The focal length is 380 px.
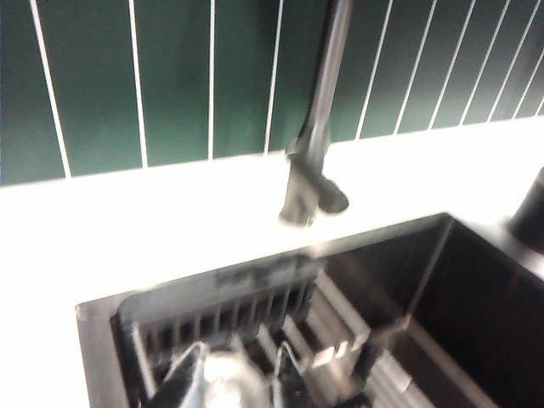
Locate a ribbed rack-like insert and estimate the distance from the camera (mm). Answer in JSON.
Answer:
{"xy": [221, 309], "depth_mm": 379}

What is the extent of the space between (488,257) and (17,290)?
532 millimetres

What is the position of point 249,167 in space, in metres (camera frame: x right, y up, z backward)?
(-0.039, 0.050, -0.501)

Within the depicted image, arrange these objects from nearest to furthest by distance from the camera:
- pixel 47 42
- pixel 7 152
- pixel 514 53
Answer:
pixel 47 42, pixel 7 152, pixel 514 53

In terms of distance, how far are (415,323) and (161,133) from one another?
1.582 ft

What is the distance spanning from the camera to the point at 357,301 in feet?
1.762

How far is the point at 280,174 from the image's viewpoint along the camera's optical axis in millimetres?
529

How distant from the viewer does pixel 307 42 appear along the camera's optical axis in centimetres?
45.7

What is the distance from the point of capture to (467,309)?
54.0 centimetres

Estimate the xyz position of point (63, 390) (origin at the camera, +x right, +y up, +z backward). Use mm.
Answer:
(-158, -136, -282)

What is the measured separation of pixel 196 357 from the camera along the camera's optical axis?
9.1 centimetres

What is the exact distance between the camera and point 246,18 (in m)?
0.410

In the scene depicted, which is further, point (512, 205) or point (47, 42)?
point (512, 205)

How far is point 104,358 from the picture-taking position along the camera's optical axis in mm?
303

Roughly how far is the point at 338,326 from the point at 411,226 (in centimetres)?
18.7

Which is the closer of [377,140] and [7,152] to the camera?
[7,152]

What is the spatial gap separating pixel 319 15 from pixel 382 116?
7.57 inches

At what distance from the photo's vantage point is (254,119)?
47.8cm
